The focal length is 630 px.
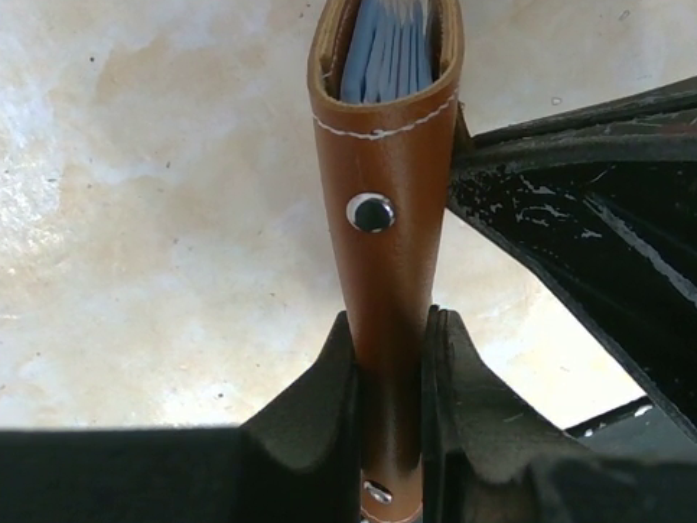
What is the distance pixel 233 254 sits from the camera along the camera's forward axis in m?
0.178

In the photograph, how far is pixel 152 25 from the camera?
0.478ft

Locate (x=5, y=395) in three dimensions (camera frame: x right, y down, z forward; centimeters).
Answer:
(-9.8, 3.8, 18.8)

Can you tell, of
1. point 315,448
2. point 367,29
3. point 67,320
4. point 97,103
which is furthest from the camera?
point 67,320

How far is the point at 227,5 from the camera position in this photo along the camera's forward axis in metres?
0.146

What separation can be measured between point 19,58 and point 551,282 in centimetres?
12.8

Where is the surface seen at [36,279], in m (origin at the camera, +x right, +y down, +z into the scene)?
(-0.082, 0.005, 0.172)

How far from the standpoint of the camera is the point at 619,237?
109 millimetres

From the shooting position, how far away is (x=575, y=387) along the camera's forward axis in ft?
0.759

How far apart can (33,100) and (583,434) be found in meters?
0.220

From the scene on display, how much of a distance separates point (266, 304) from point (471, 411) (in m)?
0.109

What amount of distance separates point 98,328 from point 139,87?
7.1 cm

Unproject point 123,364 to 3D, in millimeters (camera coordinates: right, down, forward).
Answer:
(-66, 30, 190)

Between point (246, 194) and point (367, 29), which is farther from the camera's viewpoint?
point (246, 194)

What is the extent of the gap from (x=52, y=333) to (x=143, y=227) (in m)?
0.042

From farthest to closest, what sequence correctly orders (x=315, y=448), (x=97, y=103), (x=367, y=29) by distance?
(x=97, y=103) > (x=367, y=29) > (x=315, y=448)

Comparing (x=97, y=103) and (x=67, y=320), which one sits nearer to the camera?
(x=97, y=103)

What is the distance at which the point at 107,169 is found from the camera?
0.161m

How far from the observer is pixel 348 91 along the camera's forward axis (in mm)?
94

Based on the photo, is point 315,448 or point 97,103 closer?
point 315,448

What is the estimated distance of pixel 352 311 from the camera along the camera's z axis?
0.102 metres

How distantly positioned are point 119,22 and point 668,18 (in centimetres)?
14.3

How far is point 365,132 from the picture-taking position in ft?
0.265
